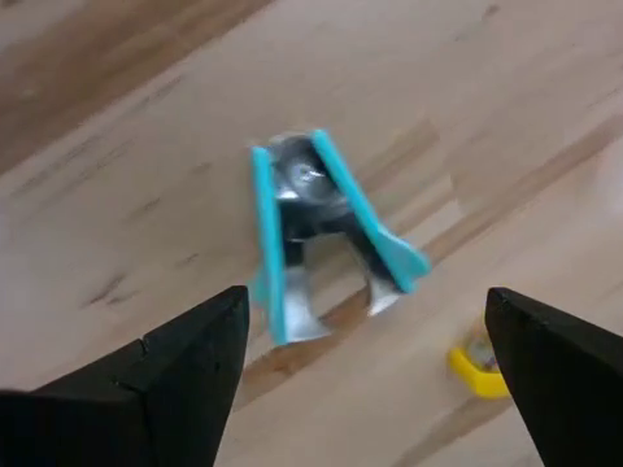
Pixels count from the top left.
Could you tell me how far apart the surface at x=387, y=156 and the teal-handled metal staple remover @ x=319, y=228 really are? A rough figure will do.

3 centimeters

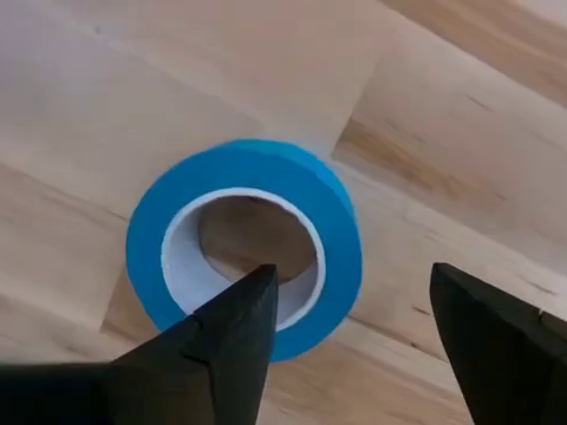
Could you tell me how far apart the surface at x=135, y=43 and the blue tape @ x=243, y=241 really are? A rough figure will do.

7 centimeters

